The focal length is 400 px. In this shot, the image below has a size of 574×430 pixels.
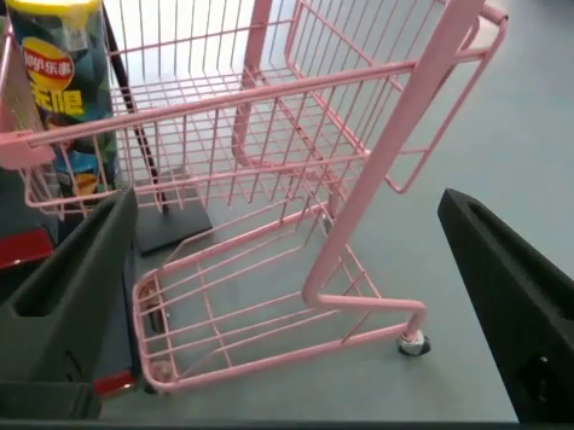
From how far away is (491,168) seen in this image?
1.446 m

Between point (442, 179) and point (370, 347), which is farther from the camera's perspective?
point (442, 179)

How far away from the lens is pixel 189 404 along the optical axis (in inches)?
34.63

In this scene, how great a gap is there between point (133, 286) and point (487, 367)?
87.8 cm

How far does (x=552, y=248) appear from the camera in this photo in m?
1.257

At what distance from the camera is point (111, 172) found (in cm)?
38.0

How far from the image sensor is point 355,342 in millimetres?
862

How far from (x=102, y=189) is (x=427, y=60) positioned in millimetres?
328

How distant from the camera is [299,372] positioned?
95.3 cm

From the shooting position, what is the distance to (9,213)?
1.749 feet

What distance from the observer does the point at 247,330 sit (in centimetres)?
97.7

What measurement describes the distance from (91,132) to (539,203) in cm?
143.6

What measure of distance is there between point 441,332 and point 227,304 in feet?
1.833

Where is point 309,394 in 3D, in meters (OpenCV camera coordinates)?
(0.051, 0.414, 0.916)

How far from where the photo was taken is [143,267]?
1.067 m

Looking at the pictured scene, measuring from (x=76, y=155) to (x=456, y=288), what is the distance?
41.98 inches

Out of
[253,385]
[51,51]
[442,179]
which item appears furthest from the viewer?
[442,179]

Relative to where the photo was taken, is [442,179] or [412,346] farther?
[442,179]

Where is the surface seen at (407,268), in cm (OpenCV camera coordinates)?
(34.4, 15.6, 116.7)

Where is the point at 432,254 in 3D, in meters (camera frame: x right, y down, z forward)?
(0.426, 0.117, 1.206)

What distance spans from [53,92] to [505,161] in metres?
1.519

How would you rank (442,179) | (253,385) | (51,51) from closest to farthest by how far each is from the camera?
1. (51,51)
2. (253,385)
3. (442,179)

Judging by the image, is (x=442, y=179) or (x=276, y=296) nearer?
(x=276, y=296)
